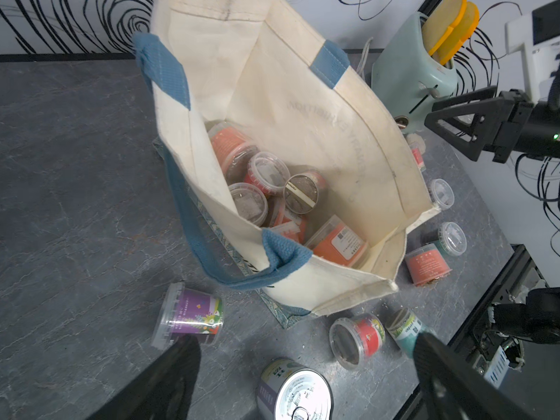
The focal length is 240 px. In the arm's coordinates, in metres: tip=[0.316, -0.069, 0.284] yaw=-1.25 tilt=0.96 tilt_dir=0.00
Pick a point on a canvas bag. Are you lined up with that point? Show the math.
Canvas bag: pixel (235, 62)
Where the gripper would land if lowered straight down: (225, 330)
Gap right in the picture ≈ -0.045 m (as if seen from straight overhead; perspective puts the point's pixel right of the landing spot)
Gap up in the picture ≈ 0.293 m
Picture right, in the arm's axes = (cos(yaw), sin(yaw)) = (cos(-1.25), sin(-1.25)) = (0.315, -0.949)
Picture up, in the arm's axes = (-sin(yaw), cos(yaw)) = (0.949, 0.315)
Move = gap right · picture right + gap up · picture up = -0.045 · (0.315, -0.949) + 0.293 · (0.949, 0.315) = (0.264, 0.135) m
New position = tip + move = (0.316, -0.069) + (0.264, 0.135) = (0.580, 0.066) m
Distance to move = √(0.264² + 0.135²) = 0.297 m
Lined up (within 0.02 m)? 0.297 ≥ 0.02, so no
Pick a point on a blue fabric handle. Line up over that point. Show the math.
Blue fabric handle: pixel (158, 63)
Where the gripper would land if lowered straight down: (225, 330)
Gap right in the picture ≈ -0.093 m
Gap up in the picture ≈ 0.163 m
Picture right, in the arm's axes = (cos(yaw), sin(yaw)) = (cos(-1.25), sin(-1.25)) = (0.315, -0.949)
Picture up, in the arm's axes = (-sin(yaw), cos(yaw)) = (0.949, 0.315)
Move = gap right · picture right + gap up · picture up = -0.093 · (0.315, -0.949) + 0.163 · (0.949, 0.315) = (0.125, 0.140) m
New position = tip + move = (0.316, -0.069) + (0.125, 0.140) = (0.441, 0.071) m
Distance to move = √(0.125² + 0.140²) = 0.188 m
Lined up before moving (within 0.02 m)? 0.188 ≥ 0.02, so no
